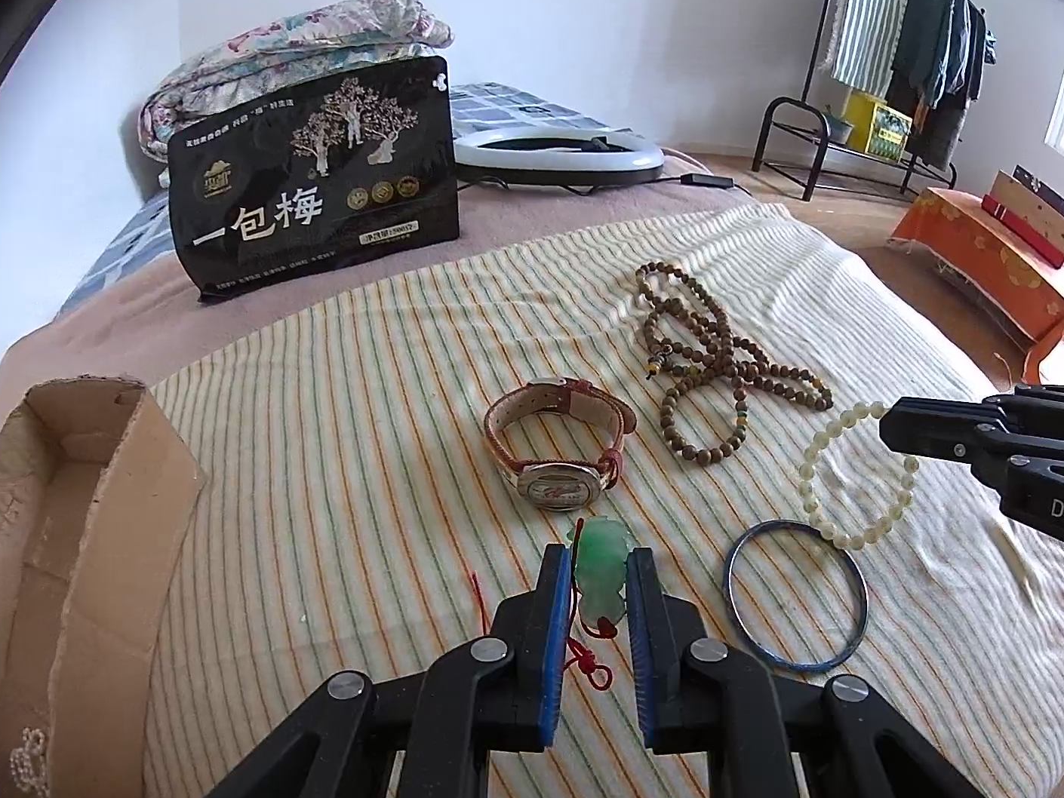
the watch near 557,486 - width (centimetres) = 6.2
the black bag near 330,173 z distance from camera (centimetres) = 26.1
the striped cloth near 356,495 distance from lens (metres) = 0.178
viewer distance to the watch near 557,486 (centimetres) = 17.9
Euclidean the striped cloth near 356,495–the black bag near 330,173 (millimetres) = 255
